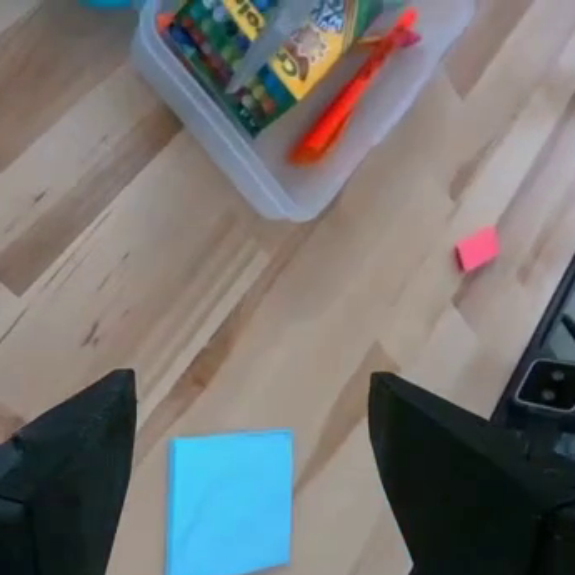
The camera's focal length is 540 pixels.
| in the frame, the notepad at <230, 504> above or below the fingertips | Below. |
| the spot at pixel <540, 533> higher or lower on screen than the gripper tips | Lower. |
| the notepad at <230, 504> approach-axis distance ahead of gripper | 0.144 m. |
